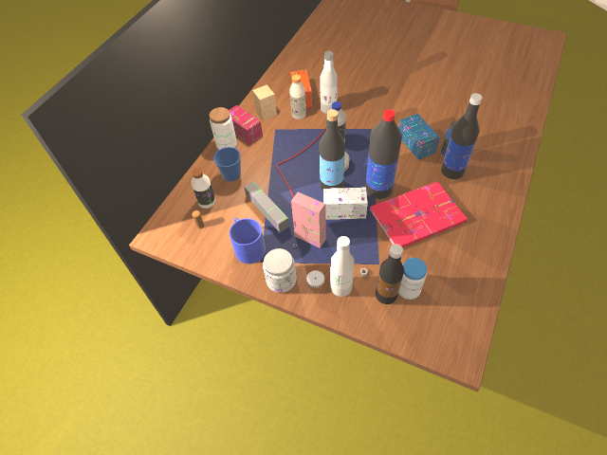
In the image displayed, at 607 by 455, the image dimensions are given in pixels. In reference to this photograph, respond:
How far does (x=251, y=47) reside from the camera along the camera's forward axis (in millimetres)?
1828

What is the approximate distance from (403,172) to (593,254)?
112.4 cm

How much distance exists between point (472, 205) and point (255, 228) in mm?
674

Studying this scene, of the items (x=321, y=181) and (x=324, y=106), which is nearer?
(x=321, y=181)

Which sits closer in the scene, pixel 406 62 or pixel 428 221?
pixel 428 221

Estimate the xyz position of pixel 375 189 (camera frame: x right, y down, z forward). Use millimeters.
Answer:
(221, -119, 1451)

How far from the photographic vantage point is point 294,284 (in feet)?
4.30

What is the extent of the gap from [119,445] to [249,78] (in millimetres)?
1475

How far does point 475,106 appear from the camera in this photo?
4.273 feet

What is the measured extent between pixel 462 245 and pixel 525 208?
1.05m

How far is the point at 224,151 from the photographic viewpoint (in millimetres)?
1530

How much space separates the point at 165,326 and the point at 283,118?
983mm

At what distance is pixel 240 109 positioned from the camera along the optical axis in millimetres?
1651

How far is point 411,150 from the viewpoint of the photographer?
159.2 centimetres

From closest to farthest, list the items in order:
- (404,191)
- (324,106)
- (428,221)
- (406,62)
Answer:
(428,221) < (404,191) < (324,106) < (406,62)

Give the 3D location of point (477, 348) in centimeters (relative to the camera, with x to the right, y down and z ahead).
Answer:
(44.2, 30.7, 119.2)

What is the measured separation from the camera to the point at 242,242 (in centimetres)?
140.5

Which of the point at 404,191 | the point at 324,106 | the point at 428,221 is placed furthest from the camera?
the point at 324,106

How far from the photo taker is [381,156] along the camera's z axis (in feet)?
4.37

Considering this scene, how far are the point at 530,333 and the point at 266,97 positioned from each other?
1.38m

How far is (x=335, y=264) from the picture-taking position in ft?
3.87

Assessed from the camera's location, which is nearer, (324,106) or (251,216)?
(251,216)

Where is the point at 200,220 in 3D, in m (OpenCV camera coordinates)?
(-0.311, -0.022, 1.418)
